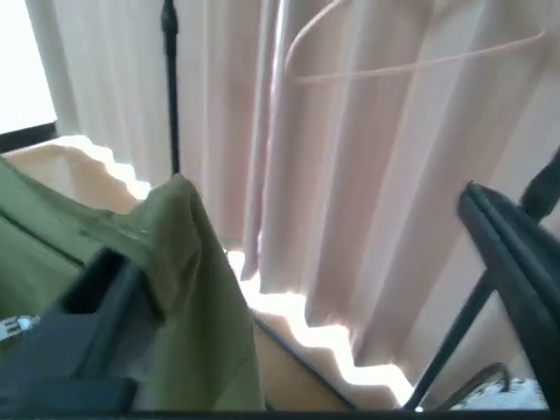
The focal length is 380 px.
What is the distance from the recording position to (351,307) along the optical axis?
3.379 feet

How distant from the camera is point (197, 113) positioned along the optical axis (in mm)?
1045

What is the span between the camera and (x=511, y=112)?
57.6cm

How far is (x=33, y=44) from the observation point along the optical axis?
4.431 ft

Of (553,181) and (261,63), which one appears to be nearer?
(553,181)

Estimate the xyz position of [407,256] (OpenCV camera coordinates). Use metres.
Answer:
(0.286, 0.103, 0.836)

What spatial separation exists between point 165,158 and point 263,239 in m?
0.45

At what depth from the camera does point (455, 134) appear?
648mm

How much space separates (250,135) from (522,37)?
591 millimetres

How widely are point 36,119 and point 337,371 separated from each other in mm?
1601

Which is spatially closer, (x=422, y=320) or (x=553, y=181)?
(x=553, y=181)

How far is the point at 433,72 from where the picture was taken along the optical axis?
2.030ft

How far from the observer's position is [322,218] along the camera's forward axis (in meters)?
0.90

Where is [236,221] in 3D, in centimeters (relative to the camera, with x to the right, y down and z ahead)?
(-12.7, 3.3, 112.9)

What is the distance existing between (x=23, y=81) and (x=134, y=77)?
74.7 cm

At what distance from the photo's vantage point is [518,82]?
1.813ft

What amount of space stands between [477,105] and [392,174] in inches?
8.03

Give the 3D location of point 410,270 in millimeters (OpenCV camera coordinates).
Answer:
(297, 137, 850)

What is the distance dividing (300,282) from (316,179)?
0.37 meters

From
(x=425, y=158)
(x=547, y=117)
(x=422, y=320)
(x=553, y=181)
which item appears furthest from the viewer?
(x=422, y=320)

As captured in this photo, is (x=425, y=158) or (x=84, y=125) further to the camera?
(x=84, y=125)

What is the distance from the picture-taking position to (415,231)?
2.597 feet

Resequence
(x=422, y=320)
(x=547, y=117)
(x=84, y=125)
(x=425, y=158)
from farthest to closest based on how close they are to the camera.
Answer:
(x=84, y=125) → (x=422, y=320) → (x=425, y=158) → (x=547, y=117)
